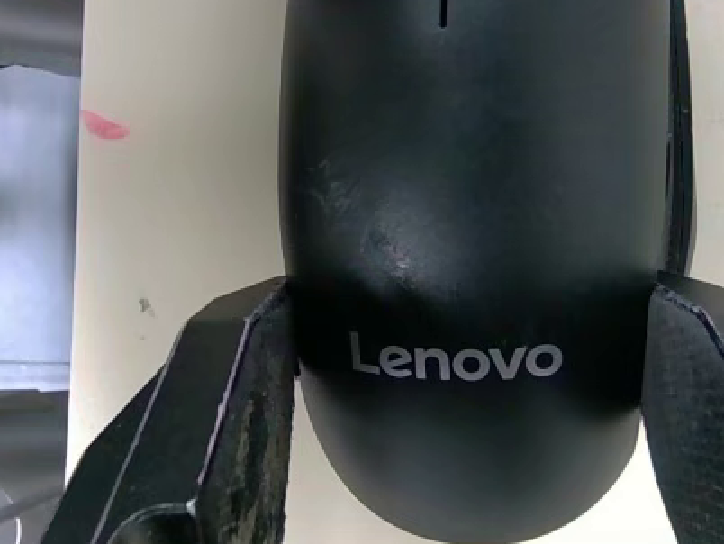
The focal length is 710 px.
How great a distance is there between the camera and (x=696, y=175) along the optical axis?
0.120 m

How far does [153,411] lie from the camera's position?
6.6 cm

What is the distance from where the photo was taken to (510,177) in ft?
0.269

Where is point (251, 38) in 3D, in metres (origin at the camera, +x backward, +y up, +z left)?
(-0.134, 0.044, 0.021)

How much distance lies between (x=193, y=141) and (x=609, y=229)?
8.4cm

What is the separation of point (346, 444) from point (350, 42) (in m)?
0.052

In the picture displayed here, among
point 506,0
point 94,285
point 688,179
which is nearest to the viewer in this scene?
point 506,0

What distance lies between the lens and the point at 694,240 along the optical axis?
120mm

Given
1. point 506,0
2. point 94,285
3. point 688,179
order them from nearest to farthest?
1. point 506,0
2. point 688,179
3. point 94,285

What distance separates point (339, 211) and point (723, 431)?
49mm

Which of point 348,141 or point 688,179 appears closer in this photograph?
point 348,141

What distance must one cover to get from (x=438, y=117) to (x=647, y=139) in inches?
1.09

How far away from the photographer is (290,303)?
95 millimetres

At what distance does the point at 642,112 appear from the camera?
0.087m

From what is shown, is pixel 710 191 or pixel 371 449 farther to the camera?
pixel 710 191

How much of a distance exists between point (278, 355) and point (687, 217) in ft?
0.248

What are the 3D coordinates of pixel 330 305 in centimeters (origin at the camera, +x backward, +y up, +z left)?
(-9.1, -0.4, 0.4)

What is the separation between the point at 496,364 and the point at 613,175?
0.088 feet

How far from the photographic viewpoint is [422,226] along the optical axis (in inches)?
3.30

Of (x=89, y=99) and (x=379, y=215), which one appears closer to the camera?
(x=379, y=215)

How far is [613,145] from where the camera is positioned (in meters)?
0.084

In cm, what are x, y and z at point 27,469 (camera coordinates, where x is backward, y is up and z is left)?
(-30.2, -8.2, 13.9)

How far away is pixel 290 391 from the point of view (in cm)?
9.4
